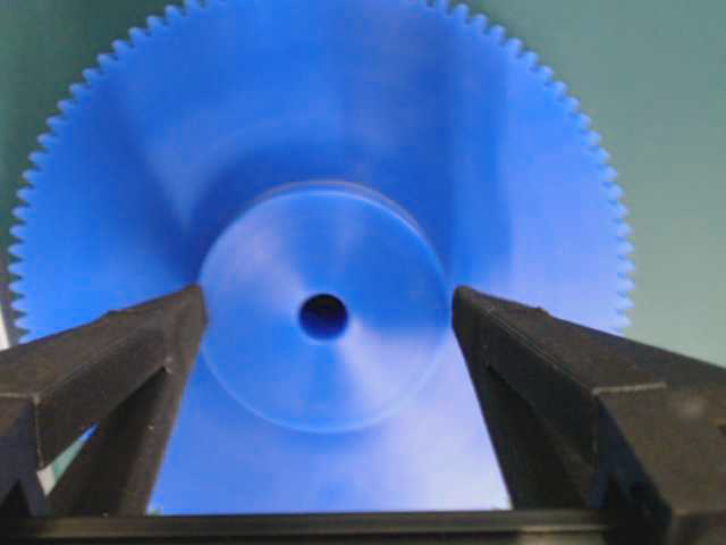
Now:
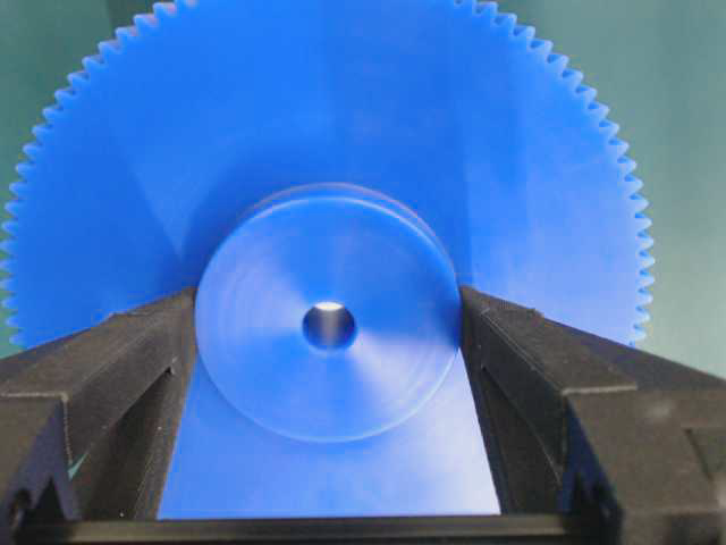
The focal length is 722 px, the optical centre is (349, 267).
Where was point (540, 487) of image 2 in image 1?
on the gripper
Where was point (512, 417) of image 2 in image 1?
on the gripper
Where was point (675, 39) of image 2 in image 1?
out of view
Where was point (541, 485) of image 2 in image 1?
on the gripper
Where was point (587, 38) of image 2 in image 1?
out of view
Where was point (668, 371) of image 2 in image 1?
on the gripper
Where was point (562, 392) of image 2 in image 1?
on the gripper
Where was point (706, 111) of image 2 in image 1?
out of view
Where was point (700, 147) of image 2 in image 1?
out of view
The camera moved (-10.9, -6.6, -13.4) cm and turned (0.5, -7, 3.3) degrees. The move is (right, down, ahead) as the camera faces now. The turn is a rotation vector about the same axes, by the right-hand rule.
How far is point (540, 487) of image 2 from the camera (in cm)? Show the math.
Same point in image 1: it moves with the camera, so can't triangulate
Depth by eye ≈ 12.3 cm
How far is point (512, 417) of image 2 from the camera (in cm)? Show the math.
Same point in image 1: it moves with the camera, so can't triangulate
Depth by eye ≈ 13.4 cm
